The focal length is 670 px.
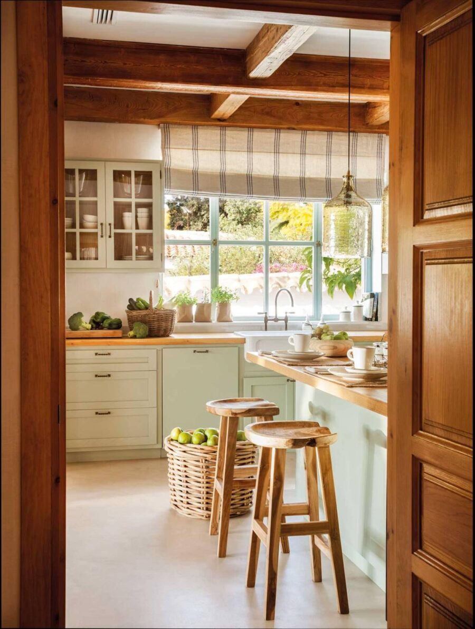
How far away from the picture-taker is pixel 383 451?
9.42 ft

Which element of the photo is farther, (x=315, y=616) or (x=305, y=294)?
(x=305, y=294)

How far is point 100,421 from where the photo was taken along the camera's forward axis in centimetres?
500

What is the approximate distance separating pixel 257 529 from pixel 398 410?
3.28ft

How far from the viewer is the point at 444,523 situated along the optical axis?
1992mm

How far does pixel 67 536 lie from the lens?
352cm

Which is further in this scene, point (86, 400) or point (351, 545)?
point (86, 400)

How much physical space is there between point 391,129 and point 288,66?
261cm

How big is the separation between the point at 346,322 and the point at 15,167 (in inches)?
184

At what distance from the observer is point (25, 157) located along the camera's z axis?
182 centimetres

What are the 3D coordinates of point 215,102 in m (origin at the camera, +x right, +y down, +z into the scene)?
(-0.18, -1.69, 5.32)

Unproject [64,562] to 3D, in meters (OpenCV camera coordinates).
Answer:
(-0.51, 0.73, 1.98)

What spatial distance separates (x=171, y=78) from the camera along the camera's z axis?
4.44 meters

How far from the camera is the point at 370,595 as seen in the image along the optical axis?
2857 millimetres

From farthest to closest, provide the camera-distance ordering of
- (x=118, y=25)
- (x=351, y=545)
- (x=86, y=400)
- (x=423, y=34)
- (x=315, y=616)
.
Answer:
(x=86, y=400)
(x=118, y=25)
(x=351, y=545)
(x=315, y=616)
(x=423, y=34)

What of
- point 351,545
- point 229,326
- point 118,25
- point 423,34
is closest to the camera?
point 423,34

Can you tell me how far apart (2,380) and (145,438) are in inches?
132

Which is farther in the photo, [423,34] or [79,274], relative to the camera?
[79,274]

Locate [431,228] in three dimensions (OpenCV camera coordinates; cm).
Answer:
(58, -26, 201)

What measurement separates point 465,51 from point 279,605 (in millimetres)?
2175

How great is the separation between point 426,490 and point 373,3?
1533mm

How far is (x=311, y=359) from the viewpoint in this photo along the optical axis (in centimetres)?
370

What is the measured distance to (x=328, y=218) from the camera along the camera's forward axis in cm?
378
